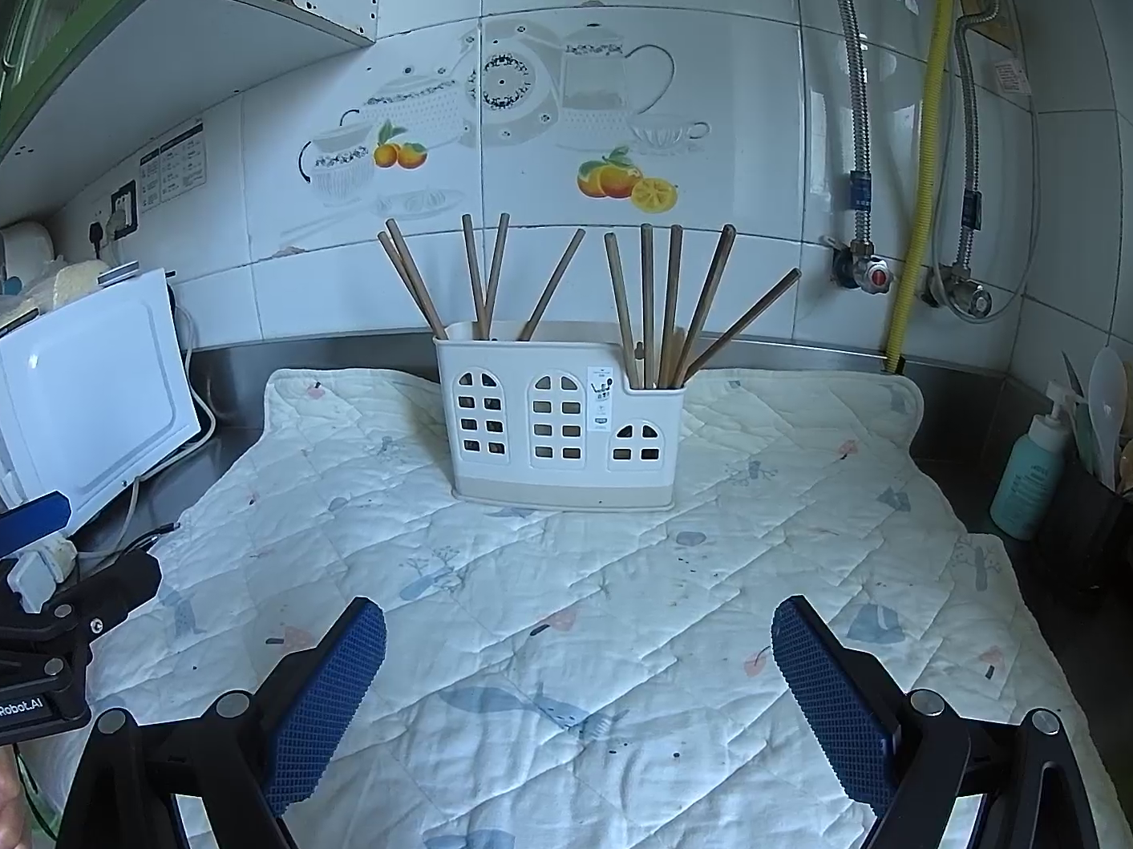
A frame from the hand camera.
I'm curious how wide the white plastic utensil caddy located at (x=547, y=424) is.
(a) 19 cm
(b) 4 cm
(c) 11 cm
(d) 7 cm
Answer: (a) 19 cm
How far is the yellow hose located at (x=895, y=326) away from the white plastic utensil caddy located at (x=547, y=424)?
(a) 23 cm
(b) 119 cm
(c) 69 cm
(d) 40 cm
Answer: (d) 40 cm
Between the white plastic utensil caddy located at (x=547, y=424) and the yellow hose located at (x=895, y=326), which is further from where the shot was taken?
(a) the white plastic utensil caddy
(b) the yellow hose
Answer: (b) the yellow hose
